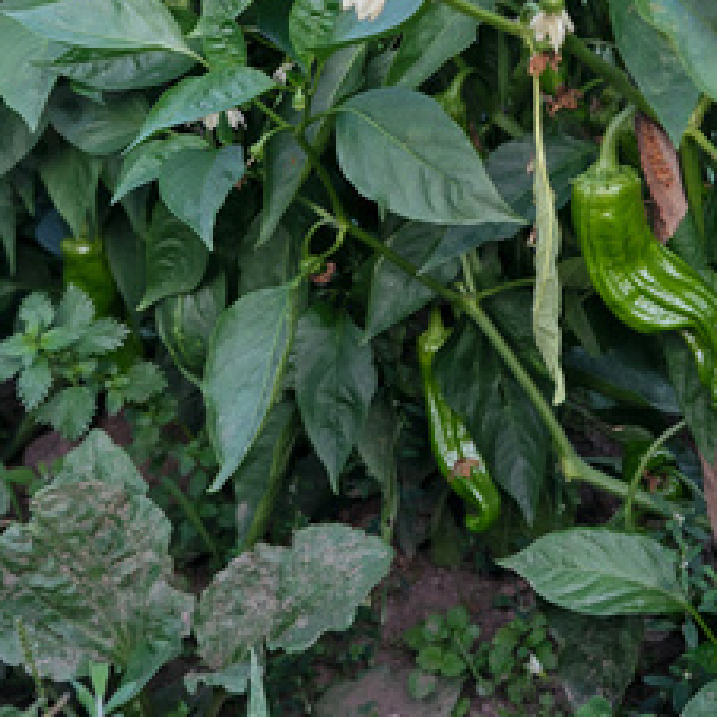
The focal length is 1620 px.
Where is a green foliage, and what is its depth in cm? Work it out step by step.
Location: (68, 363)
Endpoints: (1, 341), (157, 394)
Span in pixels = sqrt((157 - 1)^2 + (394 - 341)^2) = 165 px
Real span ≈ 7.7 cm
Depth = focal length * real span / span in pixels = 1620 * 7.7 / 165 = 75.6 cm
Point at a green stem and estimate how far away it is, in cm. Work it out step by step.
Location: (512, 366)
Endpoints: (312, 204), (661, 515)
Span in pixels = sqrt((661 - 312)^2 + (515 - 204)^2) = 467 px
Real span ≈ 19.9 cm
Depth = focal length * real span / span in pixels = 1620 * 19.9 / 467 = 69.0 cm
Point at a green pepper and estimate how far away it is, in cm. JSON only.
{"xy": [655, 274], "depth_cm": 60.4}
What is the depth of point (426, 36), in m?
0.597
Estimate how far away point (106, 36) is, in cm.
59.4
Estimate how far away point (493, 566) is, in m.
0.814
